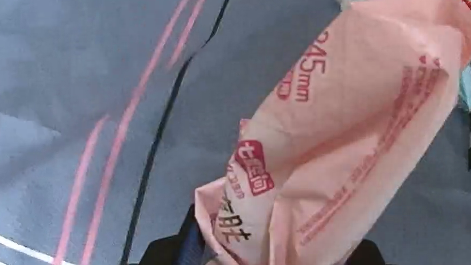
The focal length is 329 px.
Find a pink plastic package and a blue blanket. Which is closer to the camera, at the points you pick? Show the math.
Pink plastic package: at (344, 130), depth: about 9.2 cm
Blue blanket: at (61, 66), depth: about 20.3 cm
Depths: 9.2 < 20.3
Closer: pink plastic package
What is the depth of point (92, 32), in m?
0.224
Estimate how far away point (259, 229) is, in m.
0.107
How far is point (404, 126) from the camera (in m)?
0.085
